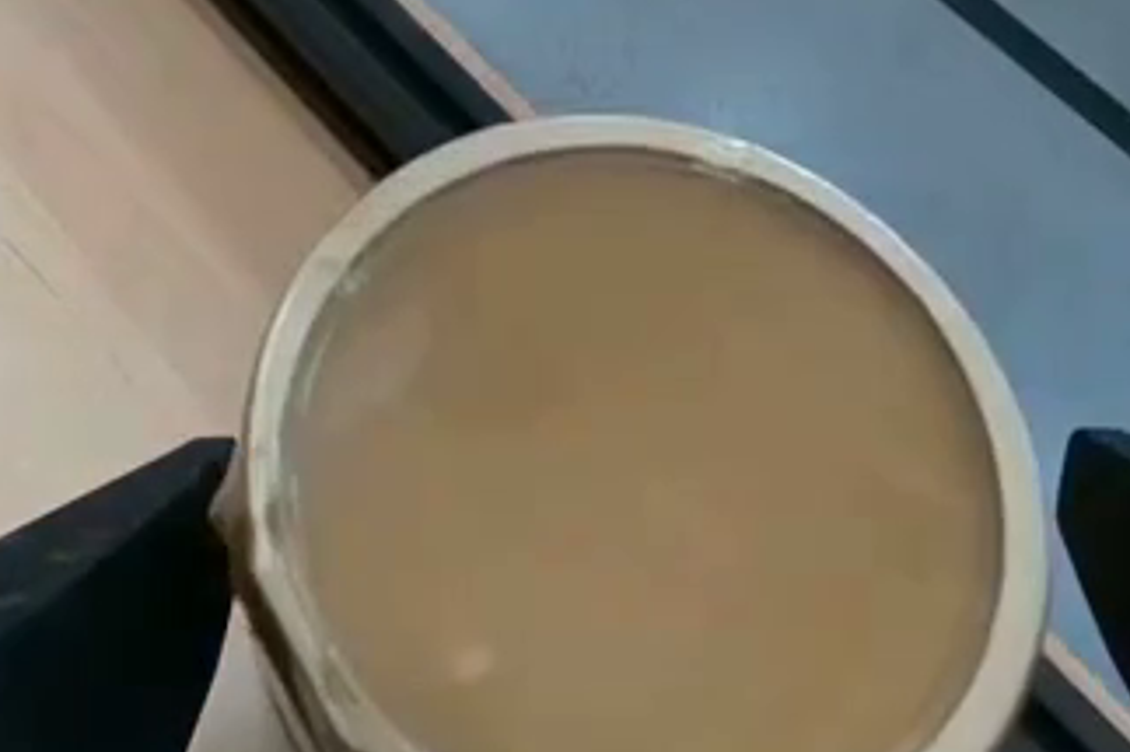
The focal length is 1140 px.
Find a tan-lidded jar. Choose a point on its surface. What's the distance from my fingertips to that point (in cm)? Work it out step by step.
Where the fingertips would meet: pixel (638, 499), depth ≈ 10.9 cm
Tan-lidded jar: pixel (631, 498), depth ≈ 8.6 cm
Forward = object depth - fingertip depth = 8.6 - 10.9 = -2.3 cm
Right of the fingertips ≈ -0.3 cm
Down from the fingertips ≈ -0.4 cm
Straight-line distance = sqrt(forward^2 + right^2 + down^2) = sqrt((-2.3)^2 + (-0.3)^2 + (-0.4)^2) = 2.4 cm
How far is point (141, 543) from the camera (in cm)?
8.5
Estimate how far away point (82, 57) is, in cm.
22.0
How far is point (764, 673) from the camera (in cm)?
8.0
